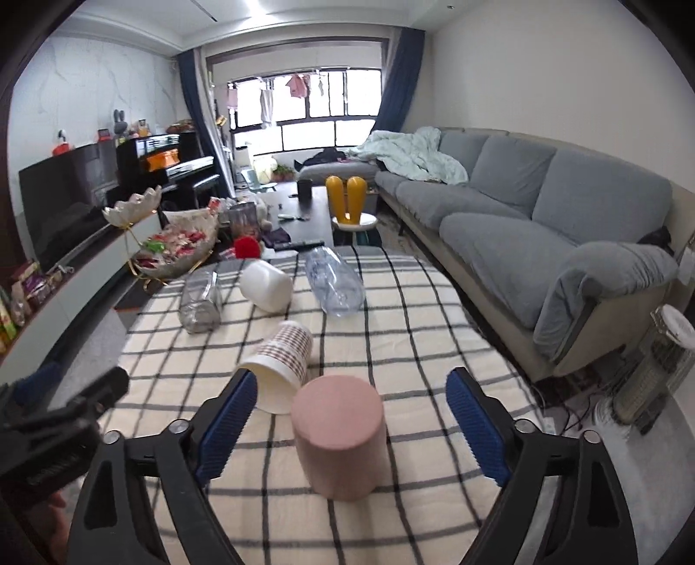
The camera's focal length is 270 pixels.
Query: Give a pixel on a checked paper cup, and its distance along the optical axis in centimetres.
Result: (278, 370), 23.2 cm
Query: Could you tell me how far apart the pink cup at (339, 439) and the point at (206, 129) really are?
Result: About 368.4 cm
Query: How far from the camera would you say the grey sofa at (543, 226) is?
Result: About 106.1 cm
